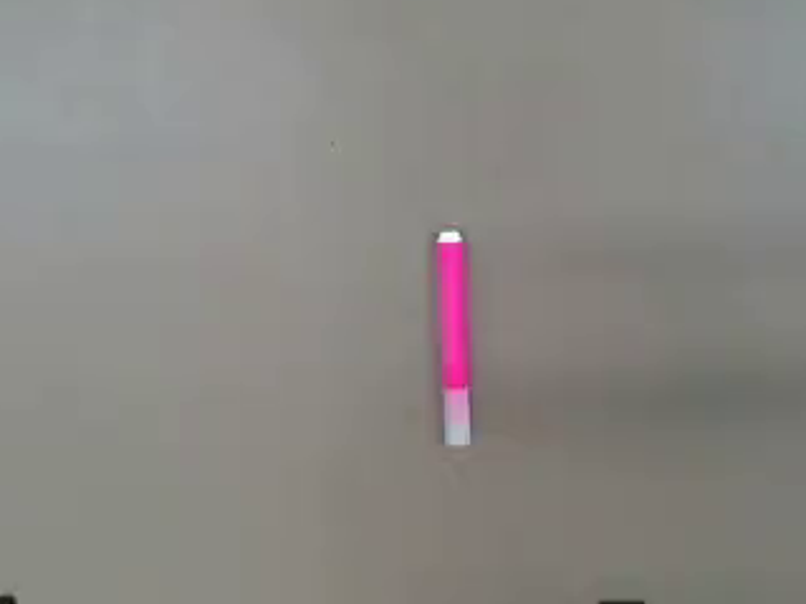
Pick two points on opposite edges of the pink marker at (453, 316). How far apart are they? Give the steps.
True size ≈ 13.4 cm
Endpoints: (451, 231), (458, 445)
Apparent size = √((458 - 451)² + (445 - 231)²) = 214 px
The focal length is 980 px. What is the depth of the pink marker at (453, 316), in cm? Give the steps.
Distance from the camera = focal length × true size / apparent size = 980 × 13.4 / 214 = 61.4 cm
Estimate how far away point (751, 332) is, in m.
0.609
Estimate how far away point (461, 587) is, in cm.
63.4
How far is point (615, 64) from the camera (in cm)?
58.9
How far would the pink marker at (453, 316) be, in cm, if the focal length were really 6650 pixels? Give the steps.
Distance from the camera = focal length × true size / apparent size = 6650 × 13.4 / 214 = 416.4 cm
